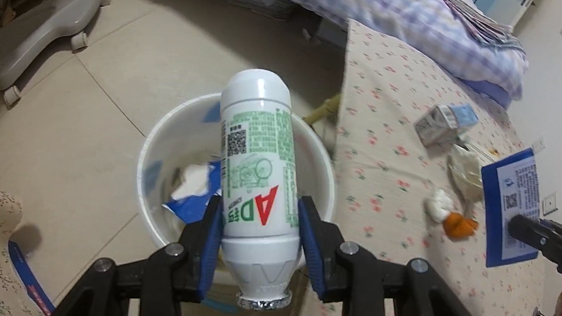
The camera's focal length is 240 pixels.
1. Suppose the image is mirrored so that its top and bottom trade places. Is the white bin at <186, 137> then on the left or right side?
Left.
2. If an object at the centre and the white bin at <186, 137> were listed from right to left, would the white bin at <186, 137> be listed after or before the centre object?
After.
